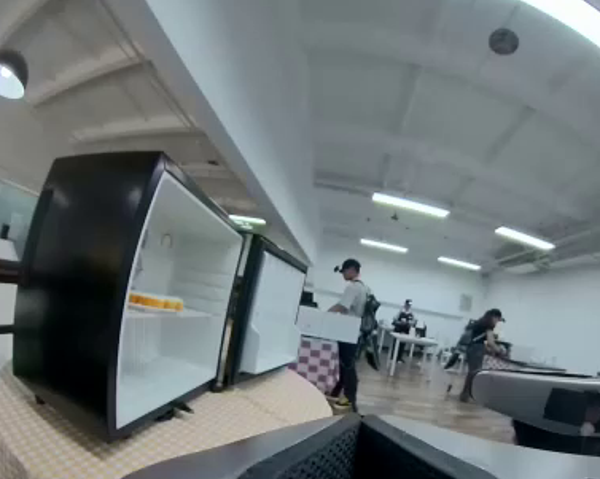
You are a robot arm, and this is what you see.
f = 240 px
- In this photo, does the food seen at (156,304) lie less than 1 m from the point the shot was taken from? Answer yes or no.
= Yes.
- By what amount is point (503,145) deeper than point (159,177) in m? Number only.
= 2.20
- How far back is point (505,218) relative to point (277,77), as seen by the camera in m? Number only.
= 1.50
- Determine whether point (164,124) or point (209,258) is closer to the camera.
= point (209,258)
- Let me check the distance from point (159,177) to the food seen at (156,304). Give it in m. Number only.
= 0.25
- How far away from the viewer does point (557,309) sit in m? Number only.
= 3.13
